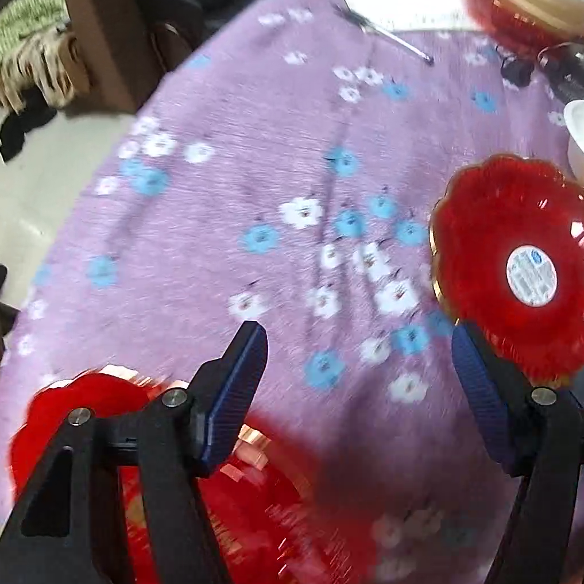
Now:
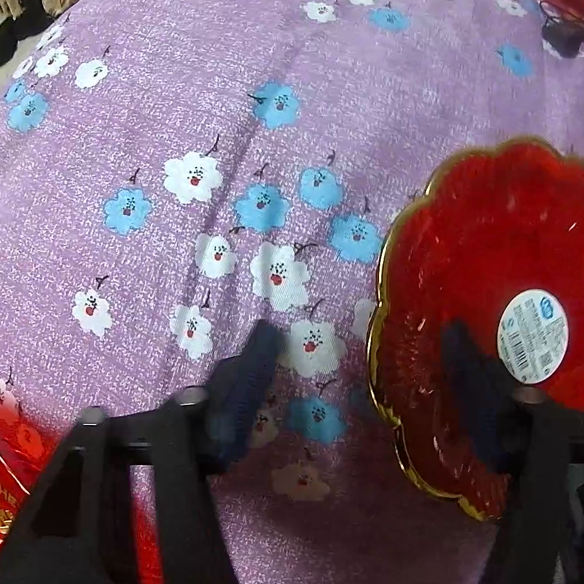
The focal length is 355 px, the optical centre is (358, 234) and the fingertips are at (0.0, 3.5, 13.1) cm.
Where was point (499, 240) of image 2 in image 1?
[496, 218]
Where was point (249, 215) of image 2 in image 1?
[344, 229]
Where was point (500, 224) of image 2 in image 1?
[494, 208]
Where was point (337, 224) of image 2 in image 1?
[398, 226]
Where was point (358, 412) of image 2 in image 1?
[435, 329]
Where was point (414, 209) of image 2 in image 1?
[440, 210]
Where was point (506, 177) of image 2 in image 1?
[491, 180]
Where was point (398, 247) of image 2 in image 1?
[435, 234]
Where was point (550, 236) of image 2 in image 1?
[529, 211]
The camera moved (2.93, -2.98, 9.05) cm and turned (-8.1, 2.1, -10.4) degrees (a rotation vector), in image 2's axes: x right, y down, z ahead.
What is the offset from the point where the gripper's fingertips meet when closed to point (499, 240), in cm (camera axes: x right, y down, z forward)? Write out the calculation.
Match in image 1: (496, 218)
Lens distortion: small
Without the rotation = (496, 218) rotated by (8.1, -2.1, 10.4) degrees = (488, 192)
Disparity in y = 192 − 240 = -48 px
Pixels from centre = 192 − 234 = -42 px
Depth = (focal length × move down − pixels from centre × move ahead) / disparity = (355 × (-2.98) − (-42) × 9.05) / (-48) = (-1057.9 − (-380.1)) / (-48) = -677.8 / (-48) = 14.1 cm
Right of the camera ≈ 6.0 cm
Down from the camera ≈ 0.3 cm
From the fingertips = (right, down, depth) − fingertips = (6.0, 0.3, 14.1) − (0.0, 3.5, 13.1) = (6.0, -3.2, 1.0) cm
Between the fingers? no
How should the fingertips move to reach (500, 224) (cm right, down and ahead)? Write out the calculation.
Match in image 1: (494, 208)
Lens distortion: small
Without the rotation = (494, 208) rotated by (8.1, -2.1, 10.4) degrees = (488, 182)
Disparity in y = 182 − 224 = -42 px
Pixels from centre = 182 − 234 = -52 px
Depth = (focal length × move down − pixels from centre × move ahead) / disparity = (355 × (-2.98) − (-52) × 9.05) / (-42) = (-1057.9 − (-470.6)) / (-42) = -587.3 / (-42) = 14.0 cm
Right of the camera ≈ 6.0 cm
Down from the camera ≈ -0.4 cm
From the fingertips = (right, down, depth) − fingertips = (6.0, -0.4, 14.0) − (0.0, 3.5, 13.1) = (6.0, -3.9, 0.9) cm
Between the fingers? no
